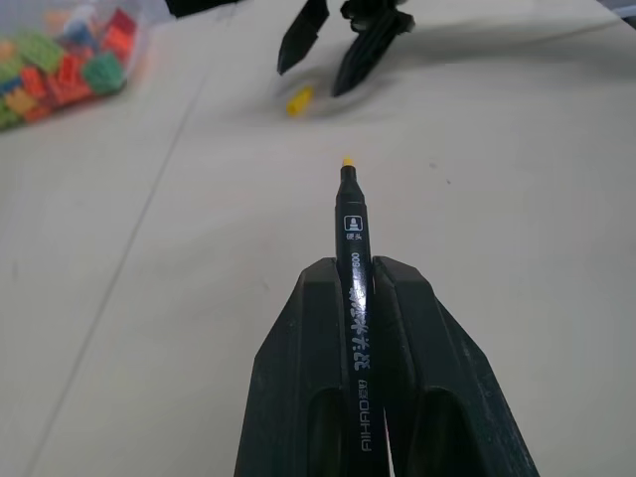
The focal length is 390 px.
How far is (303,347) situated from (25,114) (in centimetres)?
54.6

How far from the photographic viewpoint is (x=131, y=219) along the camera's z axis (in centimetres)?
29.4

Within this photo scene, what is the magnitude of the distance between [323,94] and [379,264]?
10.99 inches

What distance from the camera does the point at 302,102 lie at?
0.332m

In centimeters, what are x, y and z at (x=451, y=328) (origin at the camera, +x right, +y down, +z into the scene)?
(2.3, 1.5, 6.7)

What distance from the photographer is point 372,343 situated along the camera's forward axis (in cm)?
7.8

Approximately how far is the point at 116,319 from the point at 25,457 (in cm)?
7.6

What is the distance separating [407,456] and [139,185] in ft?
1.035

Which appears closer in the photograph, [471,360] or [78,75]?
[471,360]

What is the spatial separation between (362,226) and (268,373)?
47 mm

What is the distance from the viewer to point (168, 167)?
12.98 inches

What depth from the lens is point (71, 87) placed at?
17.36 inches

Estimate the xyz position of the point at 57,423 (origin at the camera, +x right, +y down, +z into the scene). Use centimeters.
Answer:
(-13.1, 9.2, 19.5)

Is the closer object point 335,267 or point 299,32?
point 335,267

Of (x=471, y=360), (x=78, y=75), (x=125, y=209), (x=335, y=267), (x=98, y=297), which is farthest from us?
(x=78, y=75)

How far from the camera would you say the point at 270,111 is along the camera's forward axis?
341 mm

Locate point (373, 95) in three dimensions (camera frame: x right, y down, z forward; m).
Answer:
(0.043, -0.115, 0.313)

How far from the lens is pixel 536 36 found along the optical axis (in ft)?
1.074

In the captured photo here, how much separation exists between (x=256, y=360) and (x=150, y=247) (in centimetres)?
22.5

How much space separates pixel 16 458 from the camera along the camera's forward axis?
0.617ft

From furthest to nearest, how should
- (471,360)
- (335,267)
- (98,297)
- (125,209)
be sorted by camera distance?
1. (125,209)
2. (98,297)
3. (335,267)
4. (471,360)

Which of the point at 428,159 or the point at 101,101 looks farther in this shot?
the point at 101,101

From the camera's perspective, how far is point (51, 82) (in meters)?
0.438
